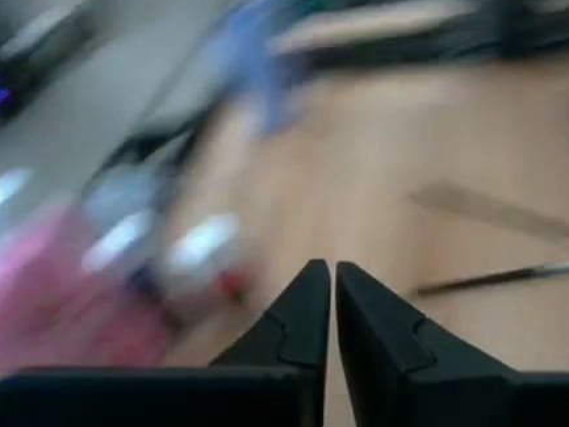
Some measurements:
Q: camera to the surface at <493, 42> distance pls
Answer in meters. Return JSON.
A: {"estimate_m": 0.5}
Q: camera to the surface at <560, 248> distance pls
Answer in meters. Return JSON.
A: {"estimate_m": 0.3}
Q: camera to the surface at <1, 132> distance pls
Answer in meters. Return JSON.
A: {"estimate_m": 2.9}
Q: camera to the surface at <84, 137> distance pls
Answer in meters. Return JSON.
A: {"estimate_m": 2.5}
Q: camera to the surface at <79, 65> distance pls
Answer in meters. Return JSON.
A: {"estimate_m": 3.3}
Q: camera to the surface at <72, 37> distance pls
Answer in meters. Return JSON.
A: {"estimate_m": 3.2}
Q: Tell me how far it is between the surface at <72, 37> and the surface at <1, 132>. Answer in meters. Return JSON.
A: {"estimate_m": 0.9}
